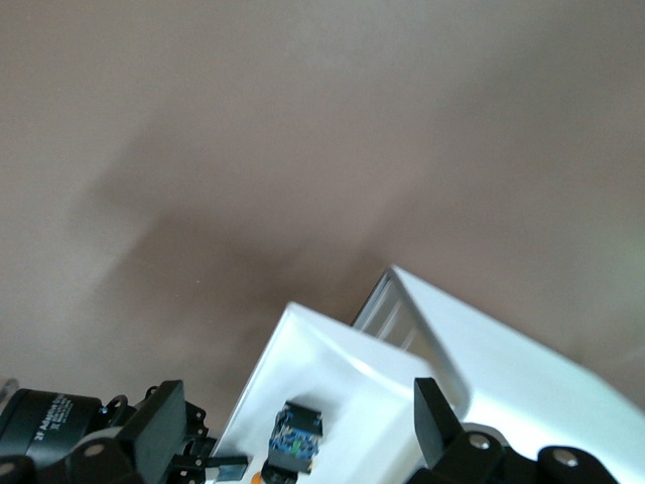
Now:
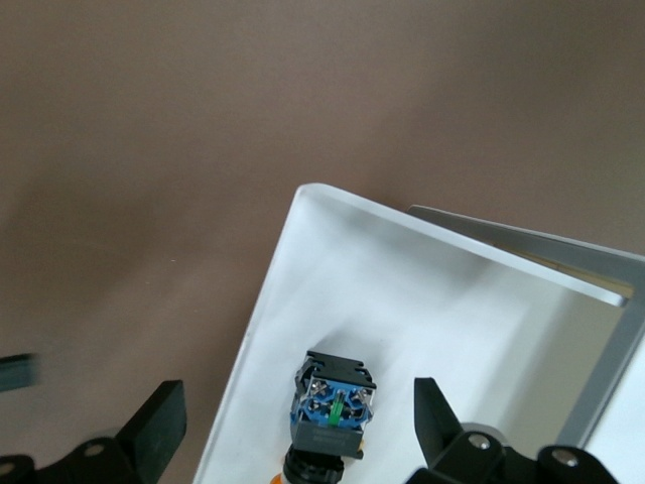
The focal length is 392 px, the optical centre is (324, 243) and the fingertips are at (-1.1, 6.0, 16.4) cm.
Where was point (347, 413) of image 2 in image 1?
[303, 448]
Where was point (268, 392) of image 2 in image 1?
[258, 422]
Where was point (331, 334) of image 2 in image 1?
[303, 393]
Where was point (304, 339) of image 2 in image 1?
[286, 393]
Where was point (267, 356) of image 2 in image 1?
[259, 401]
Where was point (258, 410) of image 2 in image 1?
[250, 432]
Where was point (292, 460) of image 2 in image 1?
[266, 468]
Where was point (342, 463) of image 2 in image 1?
[296, 475]
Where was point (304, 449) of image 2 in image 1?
[274, 464]
